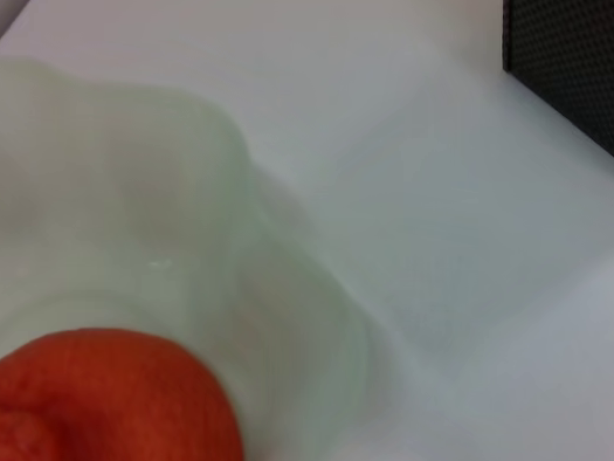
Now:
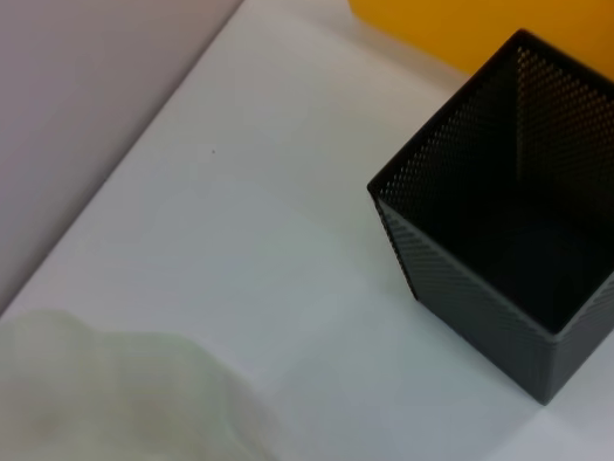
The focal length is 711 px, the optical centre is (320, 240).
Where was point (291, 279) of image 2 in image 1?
[338, 44]
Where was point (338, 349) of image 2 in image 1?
[398, 135]
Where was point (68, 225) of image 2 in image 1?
out of view
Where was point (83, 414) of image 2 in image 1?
[68, 203]
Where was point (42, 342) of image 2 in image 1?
[8, 98]
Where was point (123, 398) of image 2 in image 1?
[117, 180]
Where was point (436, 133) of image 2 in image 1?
out of view
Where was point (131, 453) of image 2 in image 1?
[130, 254]
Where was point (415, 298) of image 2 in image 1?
[507, 69]
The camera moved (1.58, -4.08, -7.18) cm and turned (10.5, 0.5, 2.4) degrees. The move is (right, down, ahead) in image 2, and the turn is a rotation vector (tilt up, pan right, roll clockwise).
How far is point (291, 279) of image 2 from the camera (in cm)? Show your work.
Match in image 1: (338, 44)
Lens distortion: small
Corrected for the turn = (338, 44) rotated by (-10.5, -0.5, -2.4) degrees = (326, 178)
Shift in y = 178 - 279 = -101 px
Pixels from centre = 178 - 240 = -62 px
Depth = (focal length × move down - pixels from centre × move ahead) / shift = (711 × (-4.08) - (-62) × (-7.18)) / (-101) = (-2900.88 - 445.16) / (-101) = -3346.04 / (-101) = 33.1 cm
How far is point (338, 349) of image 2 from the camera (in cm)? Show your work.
Match in image 1: (398, 135)
Lens distortion: small
Corrected for the turn = (398, 135) rotated by (-10.5, -0.5, -2.4) degrees = (389, 263)
Shift in y = 263 - 349 = -86 px
Pixels from centre = 263 - 240 = 23 px
Depth = (focal length × move down - pixels from centre × move ahead) / shift = (711 × (-4.08) - 23 × (-7.18)) / (-86) = (-2900.88 - (-165.14)) / (-86) = -2735.74 / (-86) = 31.8 cm
